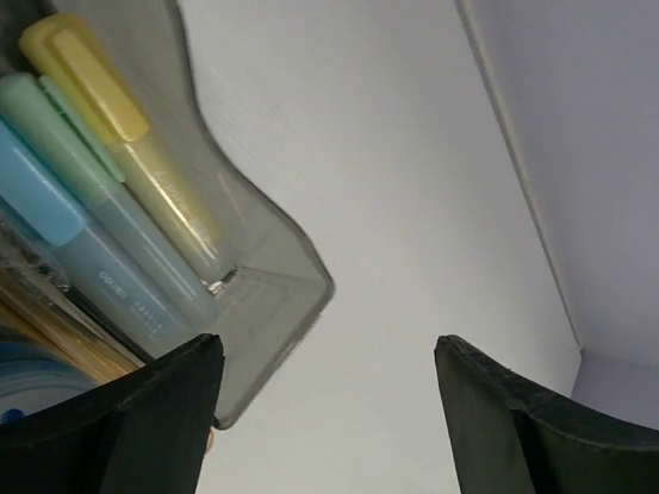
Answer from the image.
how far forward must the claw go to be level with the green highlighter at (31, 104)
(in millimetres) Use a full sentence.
Projected onto the approach axis, the distance from the fingertips to the green highlighter at (31, 104) comes to 62 millimetres.
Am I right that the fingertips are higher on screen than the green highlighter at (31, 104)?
No.
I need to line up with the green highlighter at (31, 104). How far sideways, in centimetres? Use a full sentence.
The left-right offset of the green highlighter at (31, 104) with respect to the end effector is 9.7 centimetres to the left.
